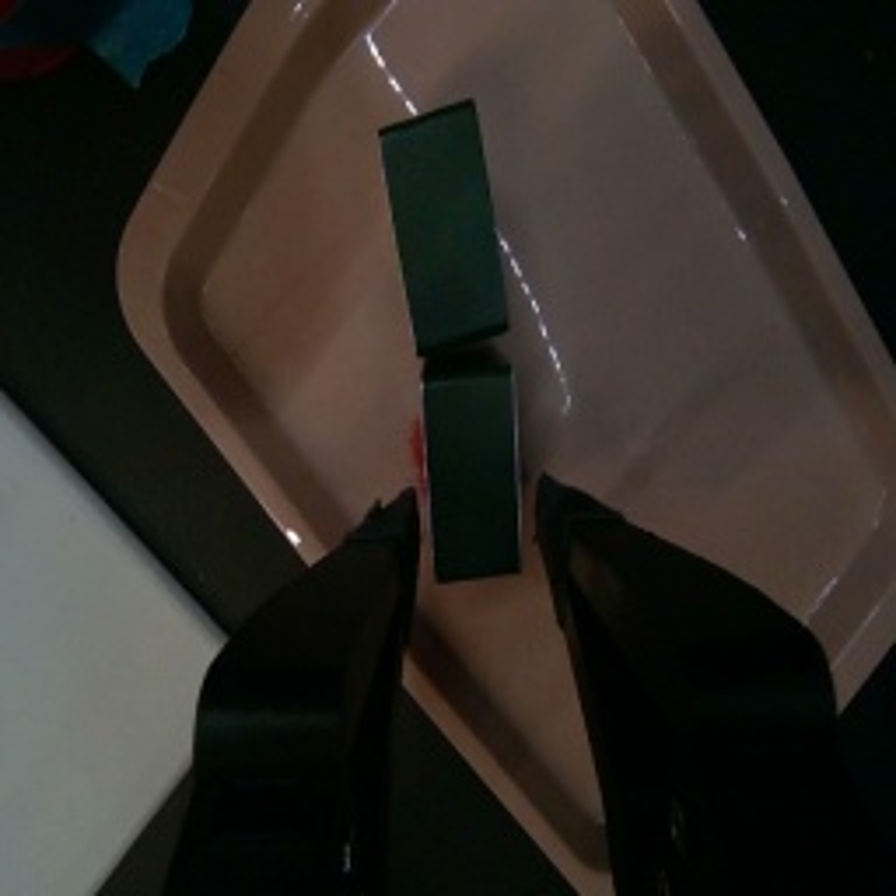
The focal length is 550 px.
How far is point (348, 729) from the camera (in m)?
0.074
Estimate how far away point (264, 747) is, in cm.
7.0
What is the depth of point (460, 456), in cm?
11.8
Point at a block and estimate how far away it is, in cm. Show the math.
Position in the image: (435, 180)
Opposite edges: (395, 237), (492, 221)
Apparent size = √((492 - 395)² + (237 - 221)²) = 98 px
Actual size ≈ 2.0 cm
Distance = focal length · actual size / apparent size = 550 · 2.0 / 98 = 11.2 cm
